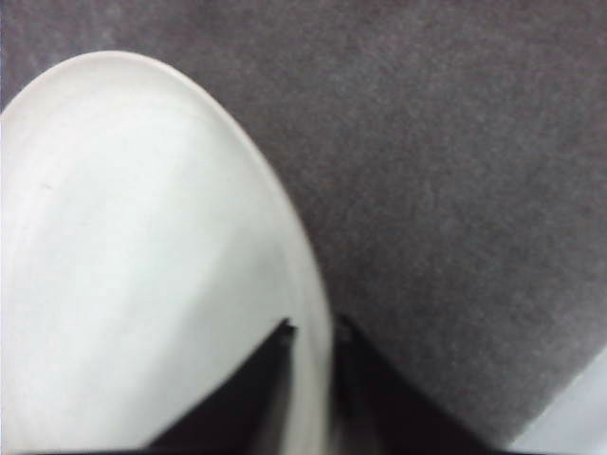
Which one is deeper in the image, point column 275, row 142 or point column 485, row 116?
point column 275, row 142
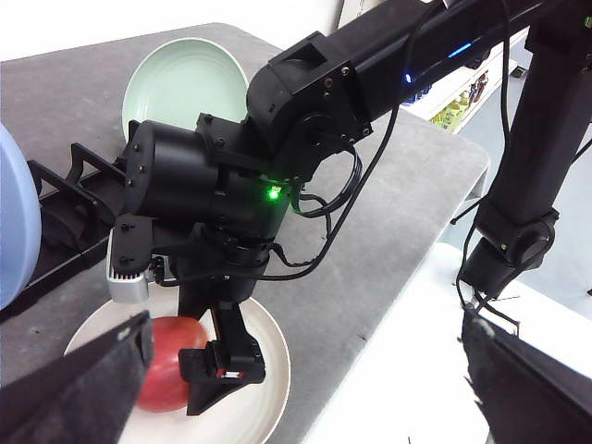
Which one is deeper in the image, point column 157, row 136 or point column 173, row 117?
point column 173, row 117
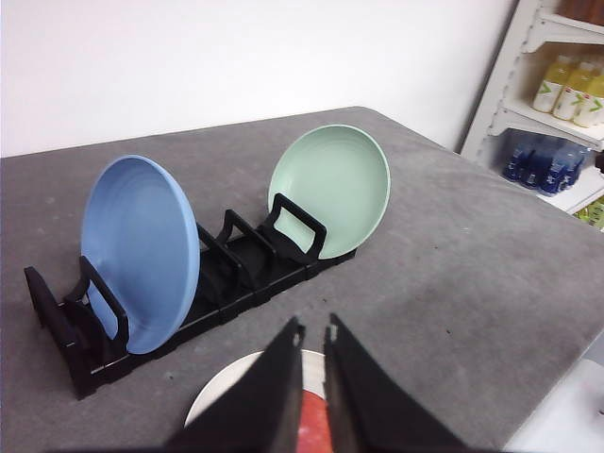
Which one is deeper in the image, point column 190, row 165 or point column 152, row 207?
point column 190, row 165
